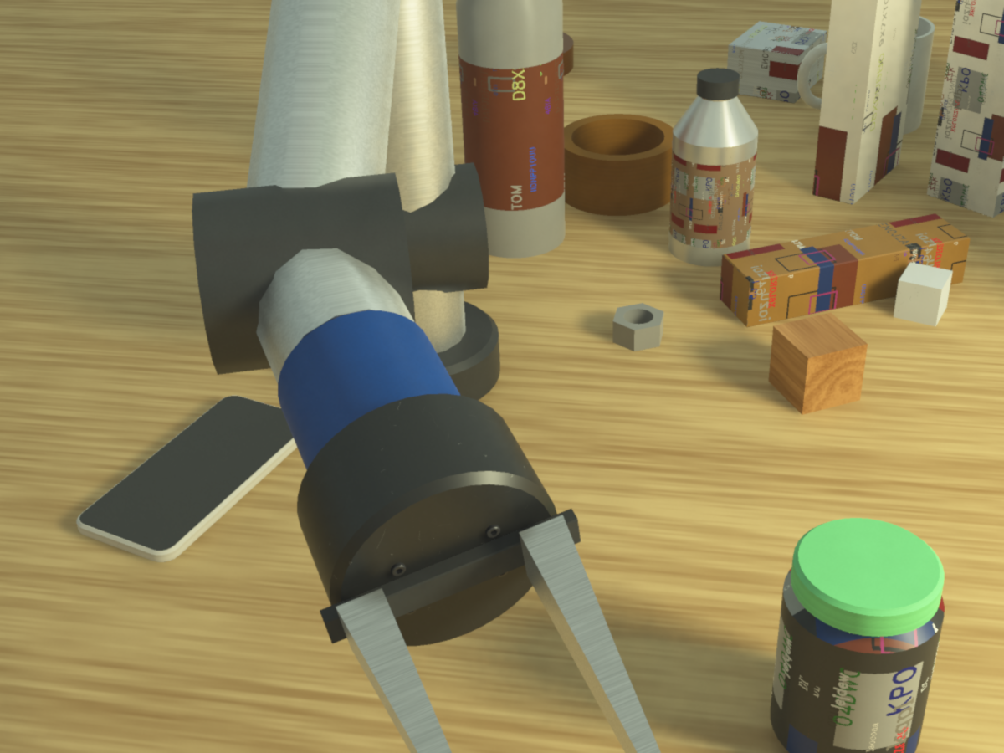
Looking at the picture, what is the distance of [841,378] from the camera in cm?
81.3

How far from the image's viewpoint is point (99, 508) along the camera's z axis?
751mm

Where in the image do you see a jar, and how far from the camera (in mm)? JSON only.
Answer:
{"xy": [857, 639], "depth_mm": 535}

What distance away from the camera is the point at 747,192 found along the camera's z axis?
96.0 cm

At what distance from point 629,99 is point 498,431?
873 millimetres

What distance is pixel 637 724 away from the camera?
38.5 cm

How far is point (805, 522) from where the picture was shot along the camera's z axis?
73.0 cm

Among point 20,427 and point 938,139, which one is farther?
point 938,139

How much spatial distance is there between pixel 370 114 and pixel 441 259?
0.207 meters

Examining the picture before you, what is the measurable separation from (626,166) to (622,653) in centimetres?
49.1

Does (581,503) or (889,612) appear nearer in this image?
(889,612)

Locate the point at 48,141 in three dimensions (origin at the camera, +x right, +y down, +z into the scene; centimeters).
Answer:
(-42.6, -22.0, 123.3)

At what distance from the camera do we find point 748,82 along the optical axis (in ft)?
4.128

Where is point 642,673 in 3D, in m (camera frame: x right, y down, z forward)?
(0.068, 0.145, 0.639)

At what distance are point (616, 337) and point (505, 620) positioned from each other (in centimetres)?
27.6

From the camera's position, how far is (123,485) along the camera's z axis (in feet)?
2.520

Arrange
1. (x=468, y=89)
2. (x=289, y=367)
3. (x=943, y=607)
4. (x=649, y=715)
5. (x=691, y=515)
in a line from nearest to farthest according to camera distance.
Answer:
(x=289, y=367)
(x=943, y=607)
(x=649, y=715)
(x=691, y=515)
(x=468, y=89)

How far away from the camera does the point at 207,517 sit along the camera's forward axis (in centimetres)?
74.1
